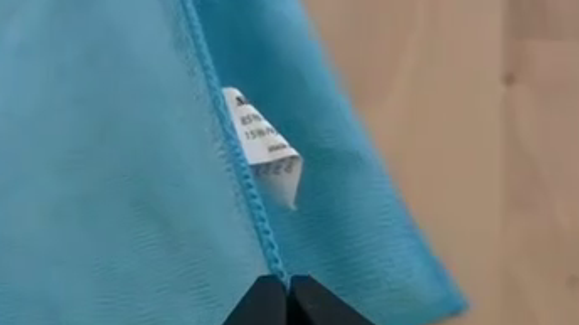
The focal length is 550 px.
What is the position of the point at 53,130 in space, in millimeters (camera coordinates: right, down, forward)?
(-94, -13, 209)

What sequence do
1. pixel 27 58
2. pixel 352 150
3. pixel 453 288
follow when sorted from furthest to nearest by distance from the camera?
pixel 27 58 > pixel 352 150 > pixel 453 288

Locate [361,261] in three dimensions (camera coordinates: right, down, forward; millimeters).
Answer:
(23, 32, 177)

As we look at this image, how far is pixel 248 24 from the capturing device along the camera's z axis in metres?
0.22

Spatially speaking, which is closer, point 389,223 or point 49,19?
point 389,223

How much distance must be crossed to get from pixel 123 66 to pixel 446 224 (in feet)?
0.44

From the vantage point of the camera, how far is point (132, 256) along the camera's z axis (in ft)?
0.60

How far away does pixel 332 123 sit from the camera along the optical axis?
19.6cm

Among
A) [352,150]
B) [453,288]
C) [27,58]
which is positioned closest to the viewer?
[453,288]

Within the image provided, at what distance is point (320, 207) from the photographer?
7.31 inches

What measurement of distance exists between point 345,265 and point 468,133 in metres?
0.06

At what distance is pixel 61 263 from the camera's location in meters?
0.19

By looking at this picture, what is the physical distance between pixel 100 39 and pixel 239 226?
102 millimetres

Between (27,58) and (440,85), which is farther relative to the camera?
(27,58)

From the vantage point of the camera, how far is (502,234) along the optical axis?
6.98 inches

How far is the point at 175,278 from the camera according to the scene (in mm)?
179

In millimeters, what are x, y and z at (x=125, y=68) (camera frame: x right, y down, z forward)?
(-65, -37, 213)

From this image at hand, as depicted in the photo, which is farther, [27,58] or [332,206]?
[27,58]

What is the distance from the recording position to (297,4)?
219mm

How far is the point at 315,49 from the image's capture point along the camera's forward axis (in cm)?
20.9

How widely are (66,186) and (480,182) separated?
14.7cm

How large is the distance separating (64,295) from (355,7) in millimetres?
151

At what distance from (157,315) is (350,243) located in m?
0.07
